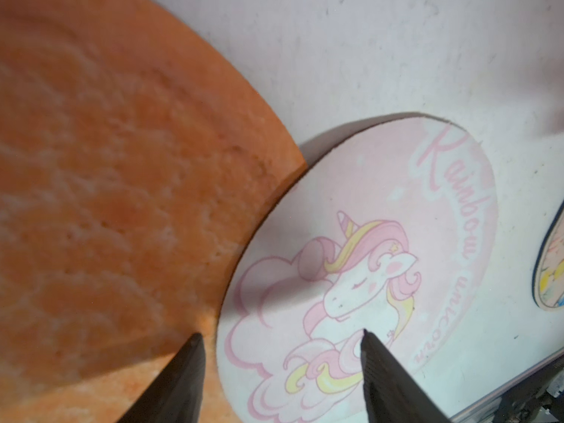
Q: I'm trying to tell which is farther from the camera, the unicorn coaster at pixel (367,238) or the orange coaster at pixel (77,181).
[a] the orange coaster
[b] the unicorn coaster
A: b
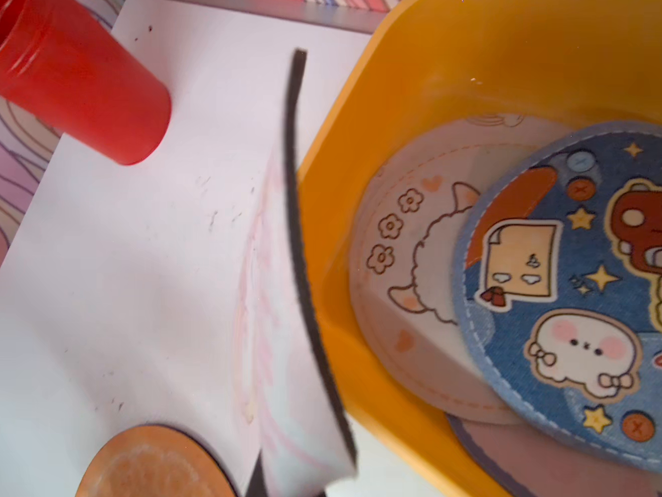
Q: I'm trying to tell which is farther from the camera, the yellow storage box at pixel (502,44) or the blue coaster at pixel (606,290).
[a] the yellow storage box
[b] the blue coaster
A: a
